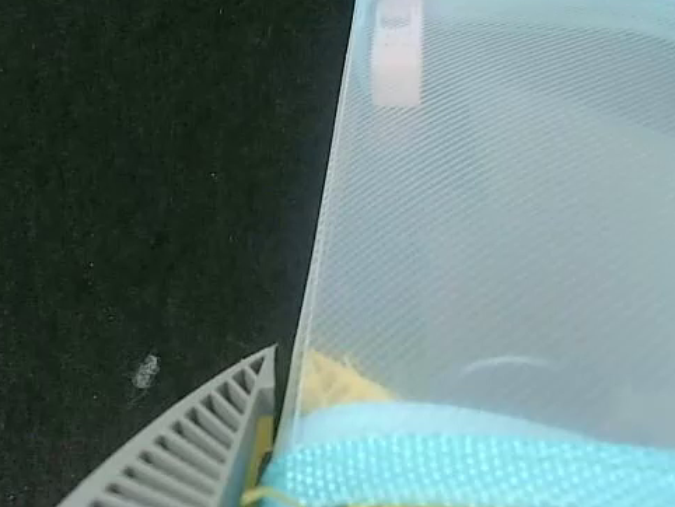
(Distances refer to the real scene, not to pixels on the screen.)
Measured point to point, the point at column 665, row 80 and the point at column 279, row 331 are 170 millimetres apart.
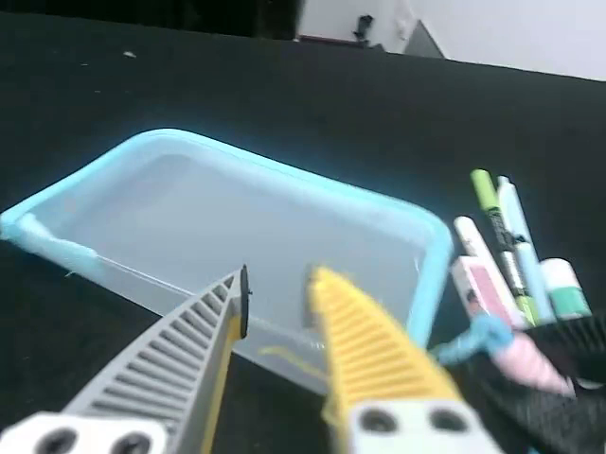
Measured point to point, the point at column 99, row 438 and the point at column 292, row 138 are 327 millimetres apart.
